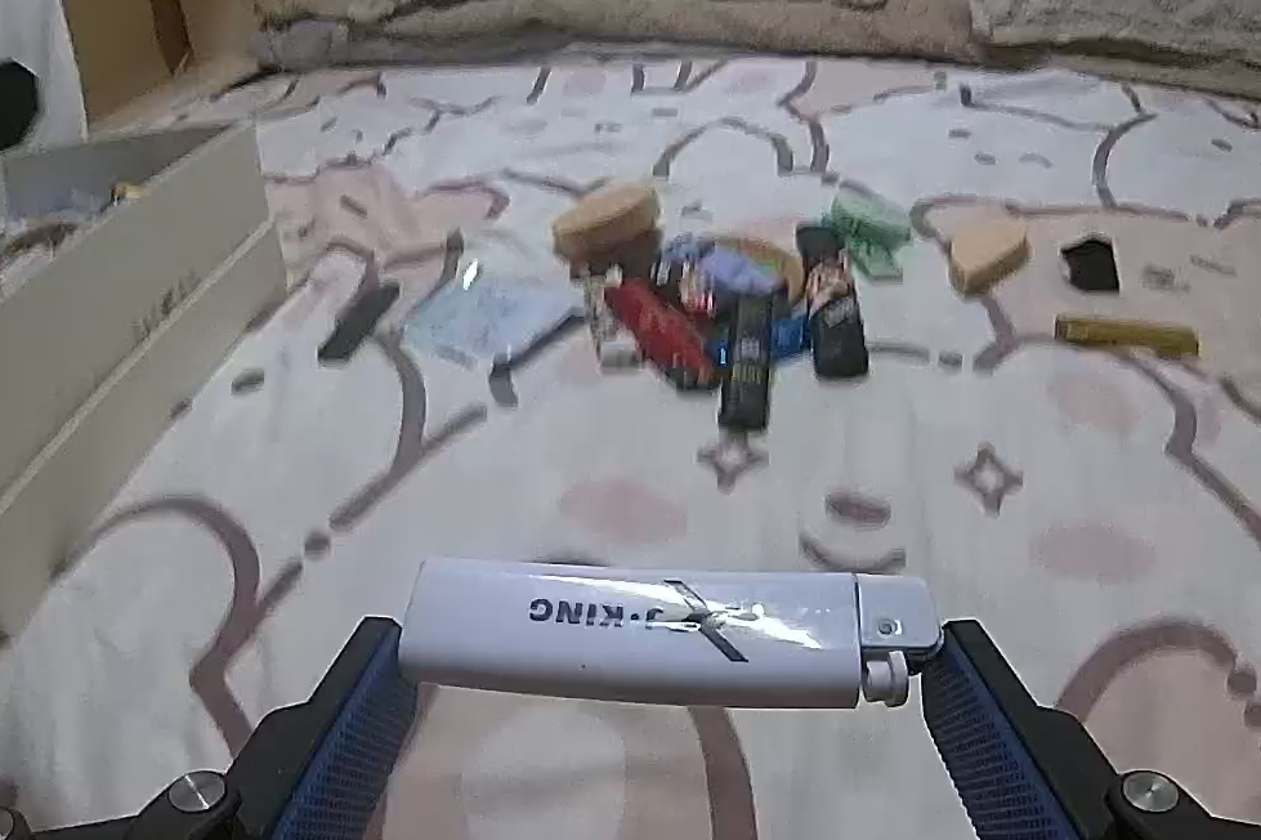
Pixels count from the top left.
Going by the image alone, is the white lighter located at (667, 633) on the right or the left of the box located at (152, 311)?
right
With respect to the white lighter located at (667, 633), where is the box located at (152, 311) in depth from the camera: closer or farther?
farther
Is the white lighter located at (667, 633) less than 1.3 inches wide from edge to edge?
Yes
For reaching the white lighter located at (667, 633), does the box located at (152, 311) go up or down in the picture?
down
